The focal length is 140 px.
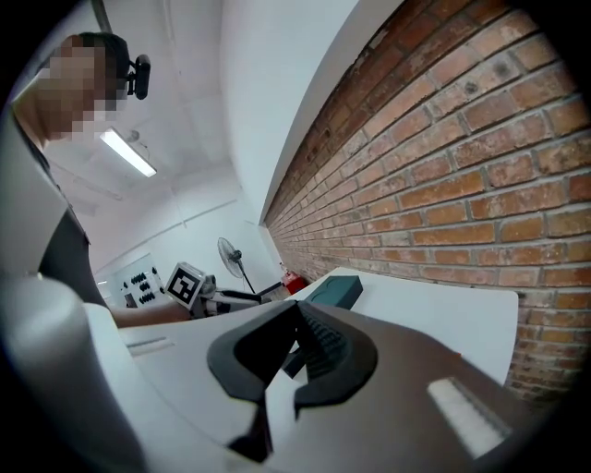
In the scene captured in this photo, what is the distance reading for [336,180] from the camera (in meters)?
0.564

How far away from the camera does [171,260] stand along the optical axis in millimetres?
2300

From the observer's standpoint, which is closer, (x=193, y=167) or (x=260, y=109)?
(x=260, y=109)

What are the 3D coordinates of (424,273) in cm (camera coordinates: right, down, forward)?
(40.6, 12.9, 34.7)

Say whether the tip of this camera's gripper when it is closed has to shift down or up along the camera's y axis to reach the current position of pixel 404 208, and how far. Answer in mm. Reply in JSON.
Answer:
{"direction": "up", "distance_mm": 129}

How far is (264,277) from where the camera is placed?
113.29 inches

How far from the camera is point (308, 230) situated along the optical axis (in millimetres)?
1037

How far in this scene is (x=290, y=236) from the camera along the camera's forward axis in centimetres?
153.9

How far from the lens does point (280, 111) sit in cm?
43.9

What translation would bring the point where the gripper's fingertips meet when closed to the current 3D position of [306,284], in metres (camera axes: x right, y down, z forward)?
(0.120, 0.621, 1.698)

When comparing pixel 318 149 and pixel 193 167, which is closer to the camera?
pixel 318 149

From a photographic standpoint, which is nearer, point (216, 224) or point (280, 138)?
point (280, 138)

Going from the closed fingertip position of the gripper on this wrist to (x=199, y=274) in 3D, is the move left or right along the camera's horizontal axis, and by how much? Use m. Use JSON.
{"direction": "left", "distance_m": 0.181}

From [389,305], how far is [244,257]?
281.5cm

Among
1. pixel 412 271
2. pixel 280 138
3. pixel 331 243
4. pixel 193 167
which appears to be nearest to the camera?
pixel 412 271

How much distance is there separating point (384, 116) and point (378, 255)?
18.82 inches

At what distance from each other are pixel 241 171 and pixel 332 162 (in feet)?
6.054

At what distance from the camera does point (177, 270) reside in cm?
20.9

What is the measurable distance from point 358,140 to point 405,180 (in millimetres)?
200

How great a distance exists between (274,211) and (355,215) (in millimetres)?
1293

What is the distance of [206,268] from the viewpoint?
8.308 feet

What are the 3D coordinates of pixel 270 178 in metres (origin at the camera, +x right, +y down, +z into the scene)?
(-0.184, -0.368, 0.883)

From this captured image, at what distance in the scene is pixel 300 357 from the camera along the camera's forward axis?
0.920 feet

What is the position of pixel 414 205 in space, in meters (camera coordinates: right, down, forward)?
(0.325, -0.079, 0.319)

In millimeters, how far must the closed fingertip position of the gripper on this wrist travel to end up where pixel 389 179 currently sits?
434

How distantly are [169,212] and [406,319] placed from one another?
12.174ft

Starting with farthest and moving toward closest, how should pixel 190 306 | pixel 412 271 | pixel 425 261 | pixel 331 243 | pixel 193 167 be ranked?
pixel 193 167
pixel 331 243
pixel 412 271
pixel 425 261
pixel 190 306
